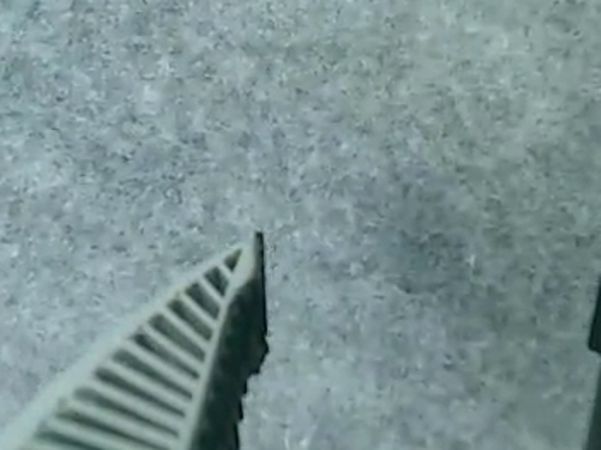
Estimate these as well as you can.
* **the surface at column 266, row 57 distance from the surface at column 233, row 45 (m):** 0.009
* **the surface at column 266, row 57 depth value (m):** 0.187
* **more remote of the surface at column 76, row 122 and the surface at column 156, row 409:** surface at column 76, row 122
